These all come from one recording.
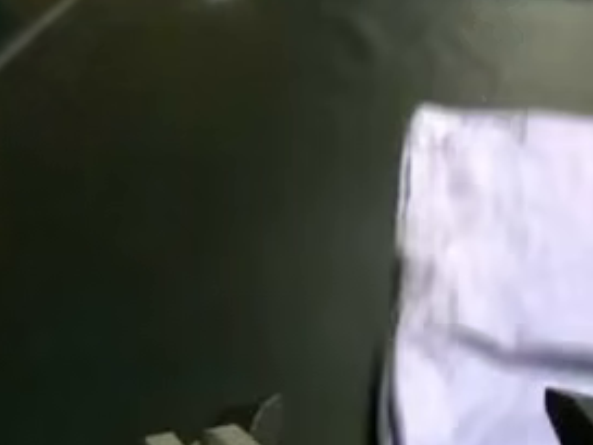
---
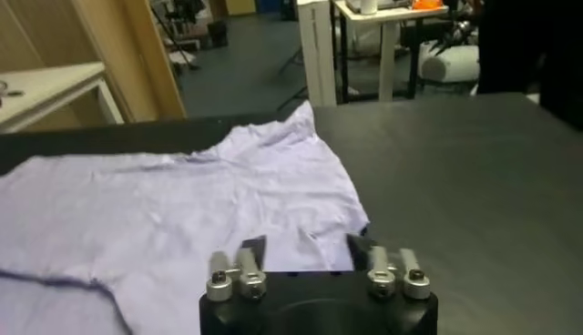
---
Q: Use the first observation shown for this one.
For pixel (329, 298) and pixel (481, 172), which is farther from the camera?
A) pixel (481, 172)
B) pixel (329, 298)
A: A) pixel (481, 172)
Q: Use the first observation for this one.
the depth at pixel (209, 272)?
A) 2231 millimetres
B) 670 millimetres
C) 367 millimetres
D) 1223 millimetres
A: C) 367 millimetres
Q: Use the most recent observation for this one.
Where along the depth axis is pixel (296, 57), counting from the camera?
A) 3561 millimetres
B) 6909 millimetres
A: A) 3561 millimetres
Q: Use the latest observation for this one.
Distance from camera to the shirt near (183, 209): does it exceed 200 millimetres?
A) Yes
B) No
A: A) Yes
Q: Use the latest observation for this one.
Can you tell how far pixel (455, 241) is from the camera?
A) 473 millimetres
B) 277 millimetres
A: B) 277 millimetres
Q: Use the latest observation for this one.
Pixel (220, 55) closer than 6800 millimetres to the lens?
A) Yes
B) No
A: A) Yes
